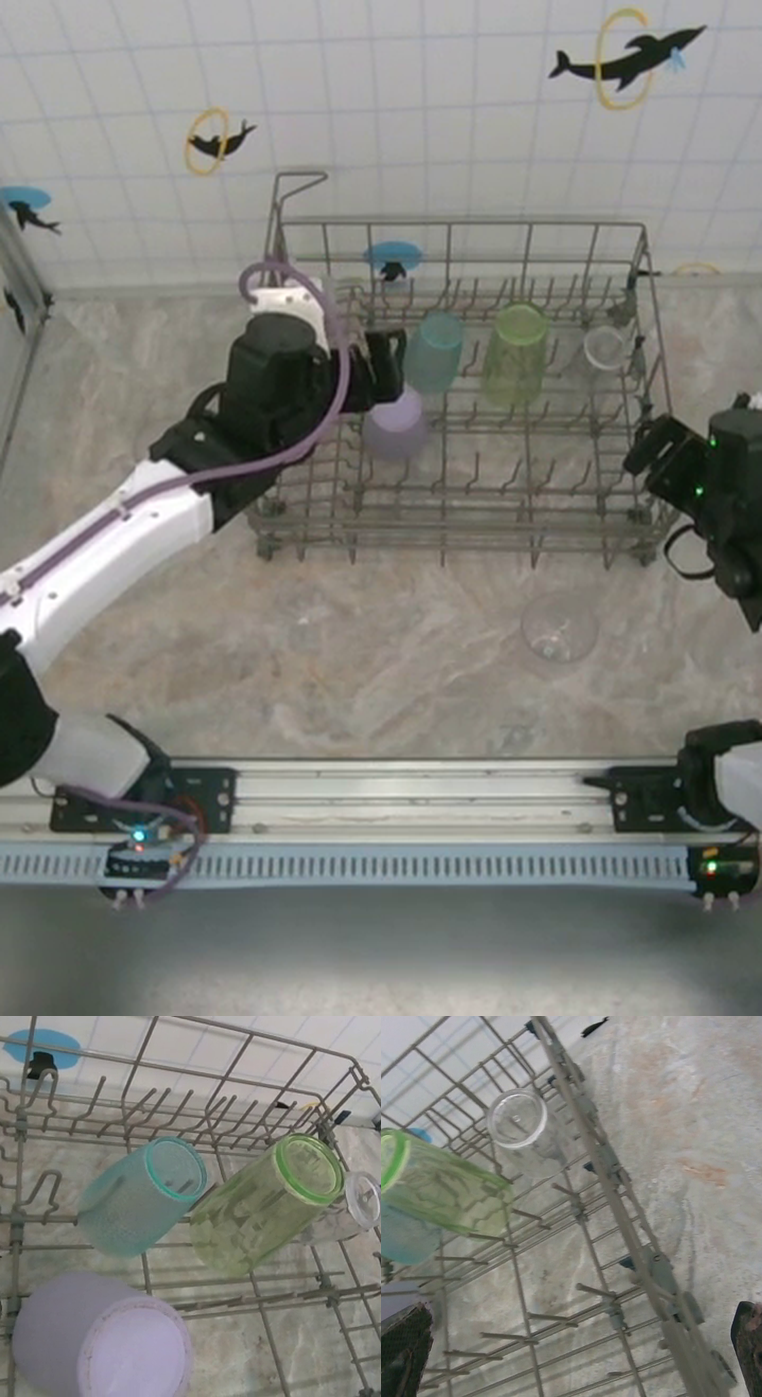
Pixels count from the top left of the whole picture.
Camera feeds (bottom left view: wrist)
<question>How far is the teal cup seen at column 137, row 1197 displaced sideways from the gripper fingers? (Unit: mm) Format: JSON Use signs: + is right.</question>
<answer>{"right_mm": -43}</answer>
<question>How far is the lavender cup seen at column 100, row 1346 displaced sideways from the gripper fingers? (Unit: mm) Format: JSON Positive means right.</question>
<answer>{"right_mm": -46}</answer>
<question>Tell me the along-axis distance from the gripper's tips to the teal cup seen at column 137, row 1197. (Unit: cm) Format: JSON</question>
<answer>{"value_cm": 18.3}</answer>
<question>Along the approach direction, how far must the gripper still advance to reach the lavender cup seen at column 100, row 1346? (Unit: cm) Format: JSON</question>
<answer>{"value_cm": 6.0}</answer>
